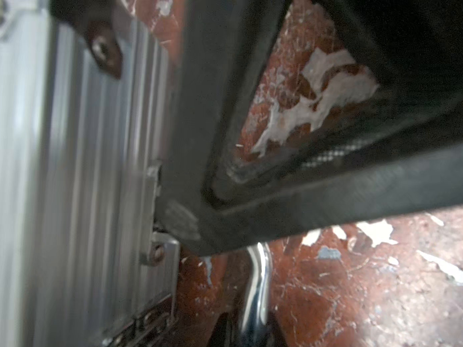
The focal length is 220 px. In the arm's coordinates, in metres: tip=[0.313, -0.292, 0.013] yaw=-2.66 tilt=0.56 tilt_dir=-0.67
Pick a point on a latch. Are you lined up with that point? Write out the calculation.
Latch: pixel (136, 332)
Where the gripper would land: (247, 325)
Offset right in the image: about -0.031 m
Offset up in the image: about 0.007 m (as if seen from straight overhead; perspective puts the point's pixel below the landing spot)
Image right, in the arm's axes = (cos(yaw), sin(yaw)) = (cos(-2.66), sin(-2.66)) = (-0.886, -0.463)
Image up, in the arm's axes = (-sin(yaw), cos(yaw)) = (0.463, -0.886)
Move = offset right * image right + offset up * image up = -0.031 * (-0.886, -0.463) + 0.007 * (0.463, -0.886) = (0.031, 0.008) m
Target = tip + move = (0.313, -0.292) + (0.031, 0.008) = (0.344, -0.284) m
Length of the move = sqrt(0.031^2 + 0.008^2) = 0.032 m
Lined up (within 0.02 m)? 0.032 >= 0.02, so no
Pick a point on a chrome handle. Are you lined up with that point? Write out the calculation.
Chrome handle: pixel (255, 293)
Where the gripper would land: (247, 325)
Offset right in the image: about 0.007 m
Offset up in the image: about 0.017 m
Image right, in the arm's axes = (cos(yaw), sin(yaw)) = (cos(-2.66), sin(-2.66)) = (-0.886, -0.463)
Image up, in the arm's axes = (-sin(yaw), cos(yaw)) = (0.463, -0.886)
Move = offset right * image right + offset up * image up = 0.007 * (-0.886, -0.463) + 0.017 * (0.463, -0.886) = (0.002, -0.018) m
Target = tip + move = (0.313, -0.292) + (0.002, -0.018) = (0.315, -0.310) m
Length of the move = sqrt(0.002^2 + (-0.018)^2) = 0.018 m
Lined up (within 0.02 m)? 0.018 < 0.02, so yes
